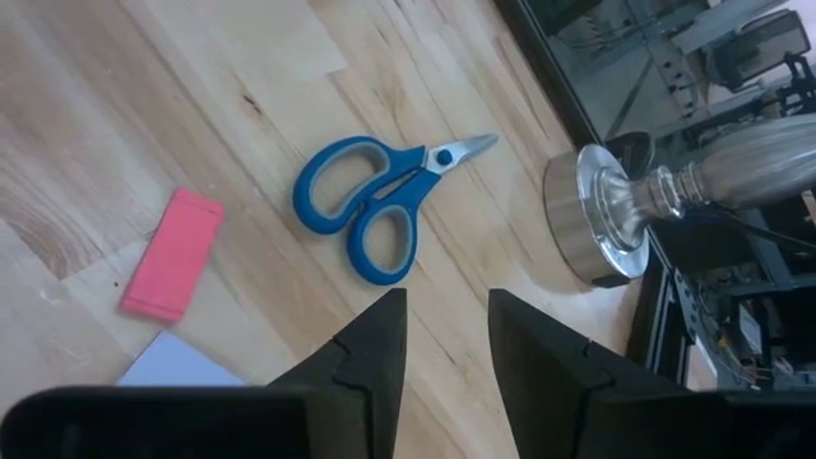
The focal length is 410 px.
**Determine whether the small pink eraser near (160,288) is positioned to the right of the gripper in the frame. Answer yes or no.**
No

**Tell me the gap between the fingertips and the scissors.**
6.0 inches

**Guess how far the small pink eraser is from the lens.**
5.7 inches

